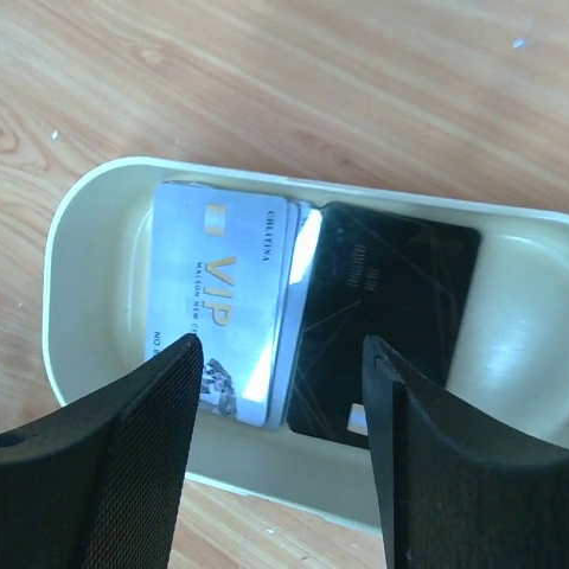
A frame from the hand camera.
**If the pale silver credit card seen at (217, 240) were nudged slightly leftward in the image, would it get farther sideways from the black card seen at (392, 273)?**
yes

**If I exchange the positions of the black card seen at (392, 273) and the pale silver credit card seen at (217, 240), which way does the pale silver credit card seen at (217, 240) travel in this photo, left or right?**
right

